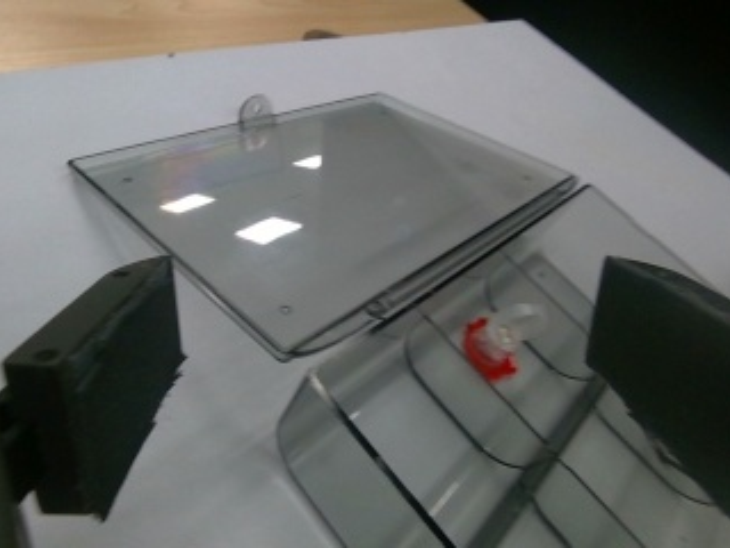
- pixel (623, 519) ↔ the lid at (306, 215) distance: 6.6 inches
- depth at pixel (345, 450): 4.6 inches
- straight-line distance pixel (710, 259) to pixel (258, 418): 12.8 inches
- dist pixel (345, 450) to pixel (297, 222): 4.6 inches
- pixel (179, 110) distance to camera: 8.9 inches
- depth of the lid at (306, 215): 8.5 inches
